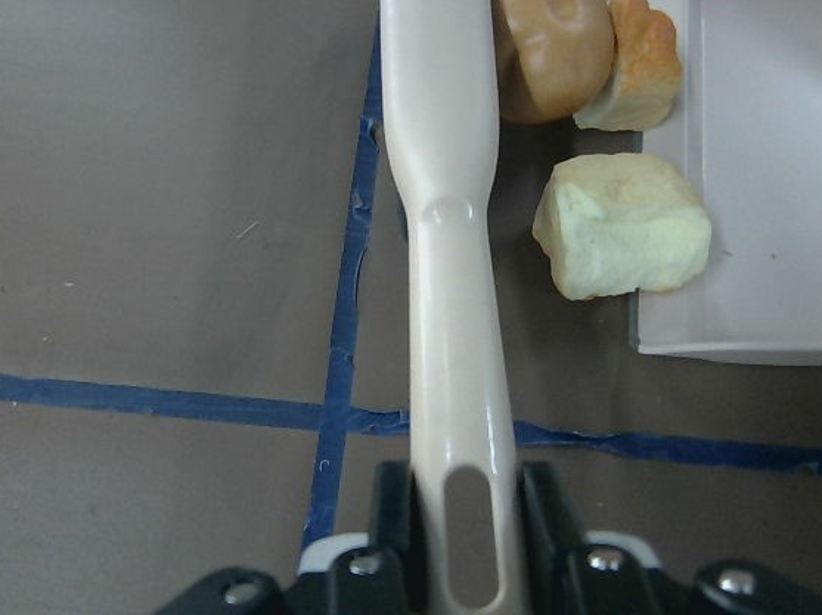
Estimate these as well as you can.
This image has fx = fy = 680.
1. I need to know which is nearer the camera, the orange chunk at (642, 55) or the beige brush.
The beige brush
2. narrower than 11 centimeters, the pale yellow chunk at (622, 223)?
Yep
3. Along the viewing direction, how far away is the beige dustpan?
~30.9 centimeters
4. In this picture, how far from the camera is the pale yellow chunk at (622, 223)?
~24.4 centimeters
